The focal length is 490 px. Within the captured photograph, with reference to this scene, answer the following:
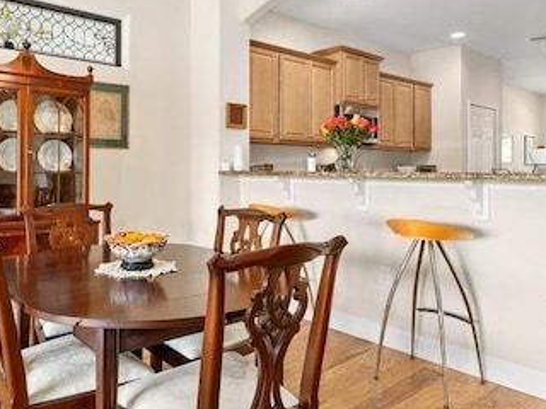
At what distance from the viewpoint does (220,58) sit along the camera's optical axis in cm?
393

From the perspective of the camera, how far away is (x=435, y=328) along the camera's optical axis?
3.10 meters

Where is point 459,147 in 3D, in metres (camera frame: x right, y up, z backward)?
(2.43, 0.79, -6.65)

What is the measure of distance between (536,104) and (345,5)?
6639 millimetres

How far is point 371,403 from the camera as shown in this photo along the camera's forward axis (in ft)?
8.46

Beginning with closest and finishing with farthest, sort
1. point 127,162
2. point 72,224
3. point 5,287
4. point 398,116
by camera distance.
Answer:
point 5,287 → point 72,224 → point 127,162 → point 398,116

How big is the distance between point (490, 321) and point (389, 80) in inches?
152

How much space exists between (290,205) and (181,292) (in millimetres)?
2253

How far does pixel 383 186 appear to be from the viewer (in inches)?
129

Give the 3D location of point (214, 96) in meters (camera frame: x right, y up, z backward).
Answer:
(-0.51, 0.93, -4.00)

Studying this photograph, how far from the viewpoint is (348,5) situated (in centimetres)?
485

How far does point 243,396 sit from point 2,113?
2.44m

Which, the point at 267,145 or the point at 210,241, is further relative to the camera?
the point at 267,145

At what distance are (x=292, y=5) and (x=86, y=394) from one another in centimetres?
426

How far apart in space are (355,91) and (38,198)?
3.63 metres

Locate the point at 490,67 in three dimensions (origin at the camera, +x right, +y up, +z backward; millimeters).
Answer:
(3052, 1984, -7067)

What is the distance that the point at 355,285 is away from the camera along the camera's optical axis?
350 cm

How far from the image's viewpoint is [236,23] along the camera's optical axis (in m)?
4.02

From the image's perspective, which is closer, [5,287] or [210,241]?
[5,287]

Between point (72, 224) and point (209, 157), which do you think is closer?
point (72, 224)

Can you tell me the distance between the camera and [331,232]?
3.57 m

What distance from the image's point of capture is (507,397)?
8.89ft

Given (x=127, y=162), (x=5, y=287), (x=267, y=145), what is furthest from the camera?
(x=267, y=145)
